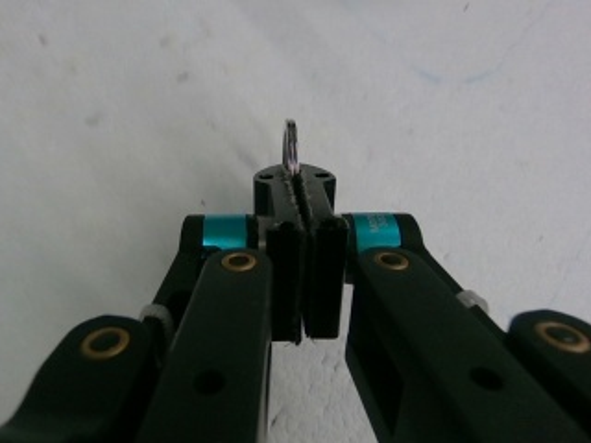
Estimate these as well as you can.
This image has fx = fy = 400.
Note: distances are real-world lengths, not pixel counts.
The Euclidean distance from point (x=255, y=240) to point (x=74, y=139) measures 0.07m.
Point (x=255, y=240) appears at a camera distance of 0.09m.
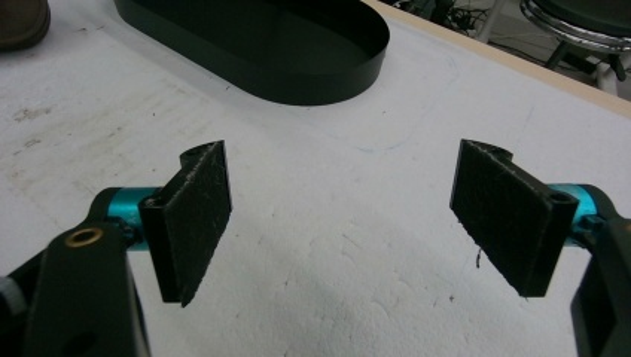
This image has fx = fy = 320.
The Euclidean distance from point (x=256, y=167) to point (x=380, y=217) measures 0.08m.
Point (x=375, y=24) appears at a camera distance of 0.30m.
